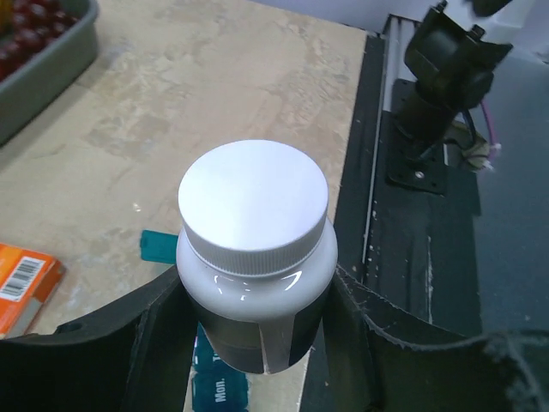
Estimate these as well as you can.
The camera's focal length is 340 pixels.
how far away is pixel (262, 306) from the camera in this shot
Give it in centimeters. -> 9 cm.
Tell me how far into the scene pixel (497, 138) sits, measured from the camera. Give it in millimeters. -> About 452 mm.
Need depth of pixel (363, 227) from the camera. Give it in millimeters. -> It's about 360 mm away.
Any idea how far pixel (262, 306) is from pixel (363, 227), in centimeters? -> It's about 29 cm.
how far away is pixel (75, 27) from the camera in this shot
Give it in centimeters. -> About 38 cm from the camera.
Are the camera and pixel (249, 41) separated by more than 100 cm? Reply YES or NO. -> NO
